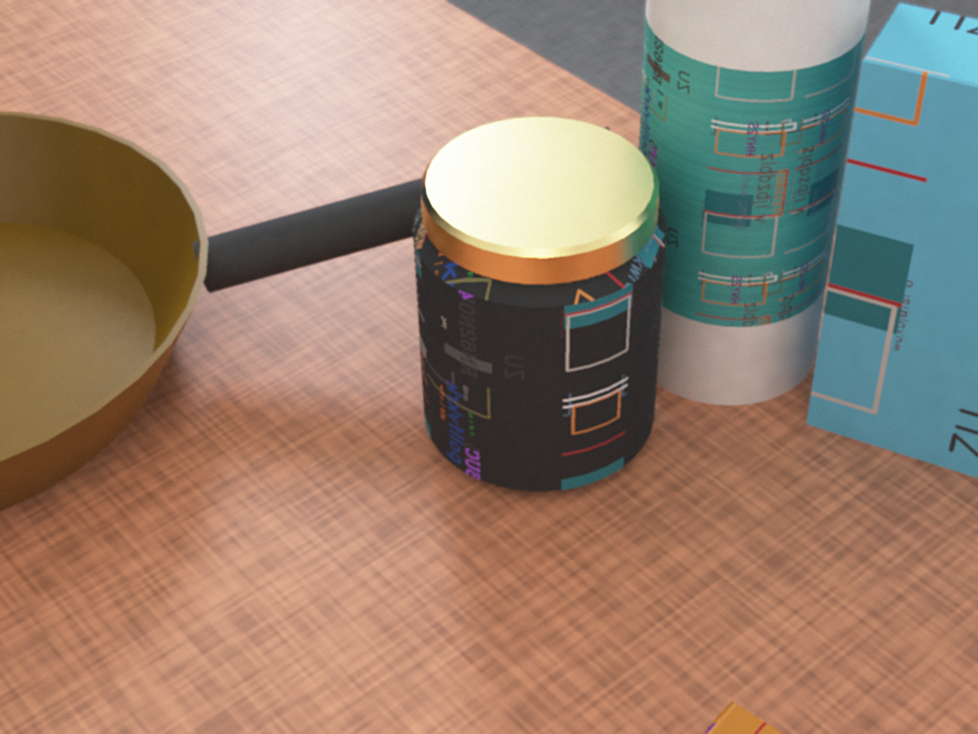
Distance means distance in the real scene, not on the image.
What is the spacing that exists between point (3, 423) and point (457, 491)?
0.591 ft

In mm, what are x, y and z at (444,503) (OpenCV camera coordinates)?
(-16, 50, 595)

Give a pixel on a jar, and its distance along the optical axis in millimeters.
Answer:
(540, 302), 533 millimeters

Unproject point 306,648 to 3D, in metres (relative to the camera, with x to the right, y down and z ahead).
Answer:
(-0.062, 0.095, 0.546)

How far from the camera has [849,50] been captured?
0.541m

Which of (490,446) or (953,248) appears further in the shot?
(490,446)

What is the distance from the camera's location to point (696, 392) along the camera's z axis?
63.1cm

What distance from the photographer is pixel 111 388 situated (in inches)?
25.18

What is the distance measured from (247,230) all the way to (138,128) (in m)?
0.173

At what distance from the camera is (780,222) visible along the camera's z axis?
57.4cm

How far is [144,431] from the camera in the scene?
0.627 meters

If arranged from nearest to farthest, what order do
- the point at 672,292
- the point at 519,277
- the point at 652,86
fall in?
the point at 519,277
the point at 652,86
the point at 672,292

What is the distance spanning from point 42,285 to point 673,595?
1.010ft

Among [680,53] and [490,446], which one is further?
[490,446]

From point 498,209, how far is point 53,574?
20.4 centimetres

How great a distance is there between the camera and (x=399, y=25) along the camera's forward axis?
85.7 centimetres

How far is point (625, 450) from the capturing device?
0.594m

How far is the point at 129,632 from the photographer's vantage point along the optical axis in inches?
21.75
